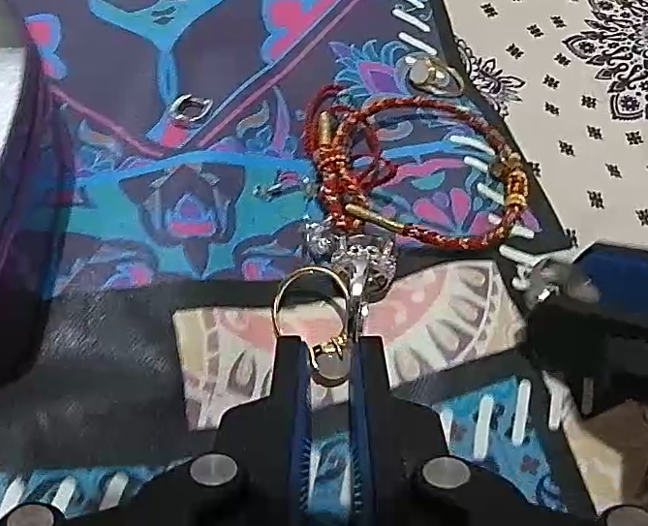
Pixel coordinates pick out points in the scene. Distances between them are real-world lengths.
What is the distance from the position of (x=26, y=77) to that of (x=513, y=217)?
0.129 m

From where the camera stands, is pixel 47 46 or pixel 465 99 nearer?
pixel 47 46

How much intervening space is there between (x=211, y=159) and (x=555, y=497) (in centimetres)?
12.0

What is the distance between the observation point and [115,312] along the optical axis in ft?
0.411

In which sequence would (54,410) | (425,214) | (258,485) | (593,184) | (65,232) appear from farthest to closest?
(593,184) > (425,214) > (65,232) > (54,410) > (258,485)

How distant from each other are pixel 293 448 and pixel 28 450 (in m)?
0.056

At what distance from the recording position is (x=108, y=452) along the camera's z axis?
0.107 metres

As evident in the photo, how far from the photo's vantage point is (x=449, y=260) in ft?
0.493

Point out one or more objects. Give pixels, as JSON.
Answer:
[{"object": "gold ring", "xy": [308, 291]}]

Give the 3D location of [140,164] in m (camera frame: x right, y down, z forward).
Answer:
(-0.047, -0.025, 0.148)

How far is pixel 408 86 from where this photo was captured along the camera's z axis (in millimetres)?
192

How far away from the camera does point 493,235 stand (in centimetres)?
15.6

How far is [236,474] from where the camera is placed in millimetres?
81

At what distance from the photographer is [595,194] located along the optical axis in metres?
0.179

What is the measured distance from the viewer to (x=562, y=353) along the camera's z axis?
12.7cm

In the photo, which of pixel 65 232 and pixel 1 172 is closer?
pixel 1 172

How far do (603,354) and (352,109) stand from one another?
0.348 ft

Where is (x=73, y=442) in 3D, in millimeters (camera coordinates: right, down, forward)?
(-49, 36, 107)
